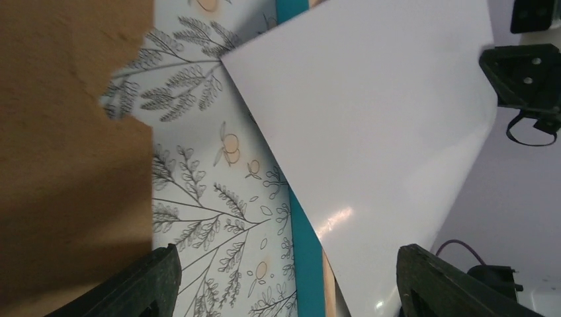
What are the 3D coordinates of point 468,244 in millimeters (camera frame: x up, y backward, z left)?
(-231, -757, -499)

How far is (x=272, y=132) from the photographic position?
15.0 cm

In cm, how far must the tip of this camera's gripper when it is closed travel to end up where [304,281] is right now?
9.3

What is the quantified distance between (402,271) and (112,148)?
0.097m

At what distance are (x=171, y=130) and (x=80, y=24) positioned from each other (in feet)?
0.131

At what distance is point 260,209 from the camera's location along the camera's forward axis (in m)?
0.148

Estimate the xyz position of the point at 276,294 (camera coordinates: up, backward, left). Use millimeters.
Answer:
(-78, -163, 3)

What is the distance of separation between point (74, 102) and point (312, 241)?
13.6 centimetres

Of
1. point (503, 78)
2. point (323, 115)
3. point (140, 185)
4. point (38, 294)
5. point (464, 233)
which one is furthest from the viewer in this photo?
point (464, 233)

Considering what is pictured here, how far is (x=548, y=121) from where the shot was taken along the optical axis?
0.365 m

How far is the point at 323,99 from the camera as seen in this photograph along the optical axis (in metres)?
0.168

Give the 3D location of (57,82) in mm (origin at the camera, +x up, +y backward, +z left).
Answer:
(19, -72, 57)

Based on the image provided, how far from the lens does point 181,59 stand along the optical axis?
0.105 m

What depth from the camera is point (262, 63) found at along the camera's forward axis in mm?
139

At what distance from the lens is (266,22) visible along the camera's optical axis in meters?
0.148

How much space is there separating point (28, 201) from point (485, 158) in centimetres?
79.8

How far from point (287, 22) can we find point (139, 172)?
0.341 ft

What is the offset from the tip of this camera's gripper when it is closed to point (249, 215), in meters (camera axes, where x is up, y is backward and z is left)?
(0.006, -0.045, 0.018)

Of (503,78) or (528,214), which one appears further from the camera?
(528,214)

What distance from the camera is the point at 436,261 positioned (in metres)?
0.075

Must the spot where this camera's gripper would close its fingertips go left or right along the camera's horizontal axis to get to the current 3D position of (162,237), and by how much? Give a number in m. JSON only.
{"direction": "left", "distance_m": 0.044}

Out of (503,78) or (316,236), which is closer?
(316,236)

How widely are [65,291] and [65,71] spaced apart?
0.058 meters

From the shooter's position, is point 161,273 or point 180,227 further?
point 180,227

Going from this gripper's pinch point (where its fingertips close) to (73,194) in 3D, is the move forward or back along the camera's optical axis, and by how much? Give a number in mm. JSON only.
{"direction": "back", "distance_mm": 19}

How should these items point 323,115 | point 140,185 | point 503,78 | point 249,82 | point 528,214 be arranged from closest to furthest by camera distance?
point 140,185
point 249,82
point 323,115
point 503,78
point 528,214

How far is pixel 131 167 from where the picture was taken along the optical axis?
0.291ft
